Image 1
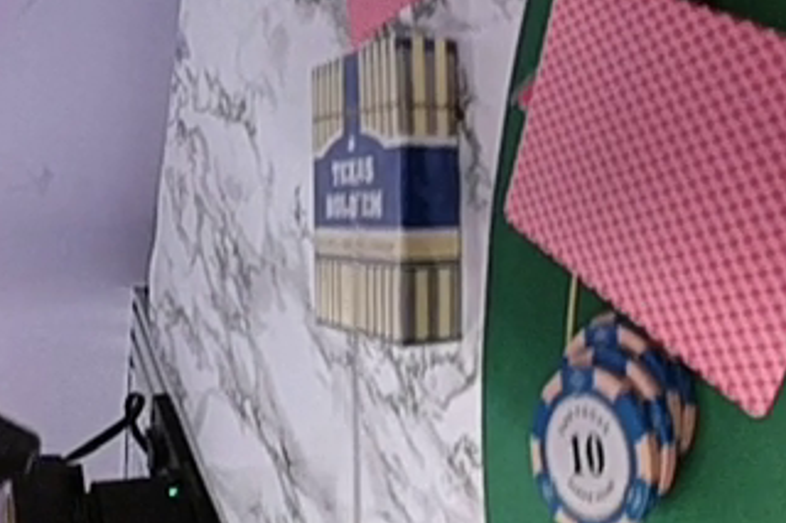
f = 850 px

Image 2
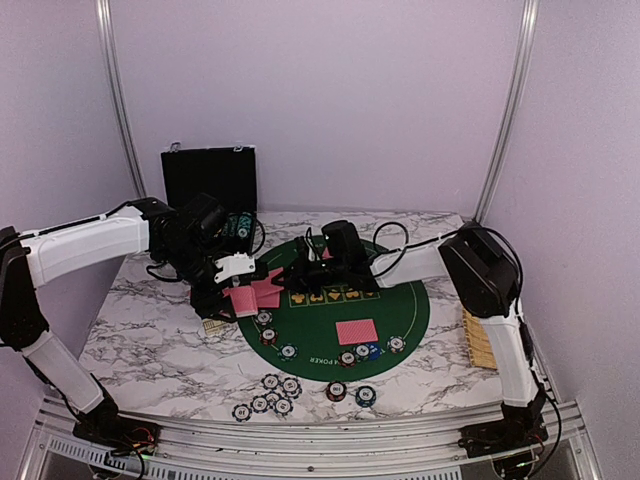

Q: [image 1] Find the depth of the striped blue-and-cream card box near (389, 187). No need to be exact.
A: 25 cm.
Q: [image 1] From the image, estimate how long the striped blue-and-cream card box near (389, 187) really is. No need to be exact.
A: 9 cm.
